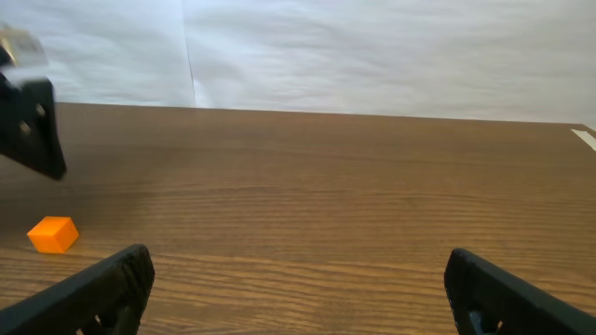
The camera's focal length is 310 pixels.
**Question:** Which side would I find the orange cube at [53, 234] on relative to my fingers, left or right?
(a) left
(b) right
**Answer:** (a)

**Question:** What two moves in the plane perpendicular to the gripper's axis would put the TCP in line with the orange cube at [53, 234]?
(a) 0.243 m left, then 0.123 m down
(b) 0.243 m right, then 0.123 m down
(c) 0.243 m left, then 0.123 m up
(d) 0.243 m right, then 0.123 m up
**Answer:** (a)

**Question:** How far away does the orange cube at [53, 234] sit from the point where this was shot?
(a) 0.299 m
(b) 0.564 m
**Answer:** (a)

